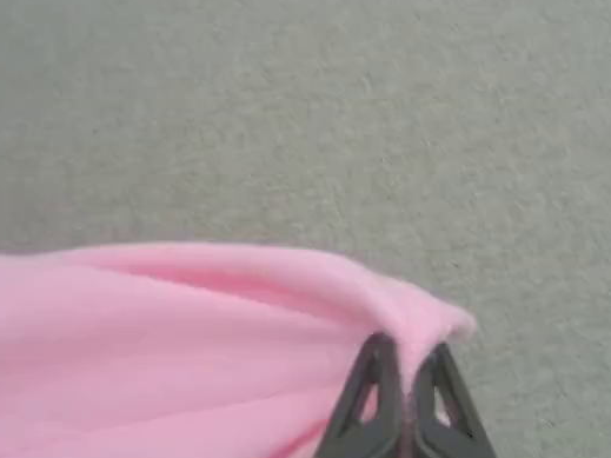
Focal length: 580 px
Of the two, the surface at (538, 143) and the surface at (532, 447), the farther is the surface at (538, 143).
Of the two, the surface at (127, 183) and the surface at (210, 377), the farther is the surface at (127, 183).
Of the two, the surface at (44, 240) and the surface at (84, 1), the farther is the surface at (84, 1).
The estimated depth of the surface at (11, 158) from the camera is 251 millimetres.
The estimated distance from the surface at (210, 377) to the surface at (84, 1) is 224 millimetres.
The distance separating the surface at (538, 143) and the surface at (127, 183) is roughly 151 millimetres.
